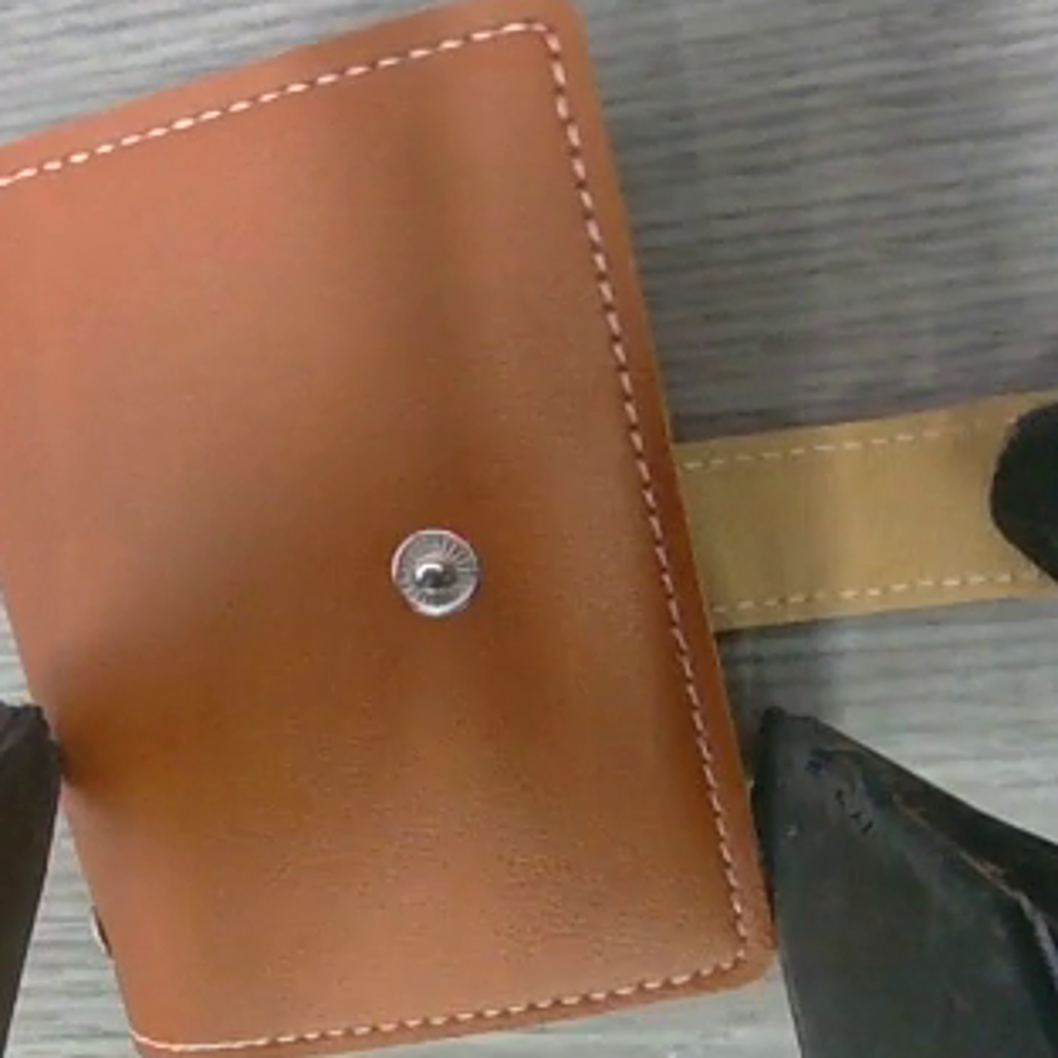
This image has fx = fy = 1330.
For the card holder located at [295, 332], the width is 7.4 centimetres.
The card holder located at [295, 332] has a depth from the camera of 13.2 centimetres.
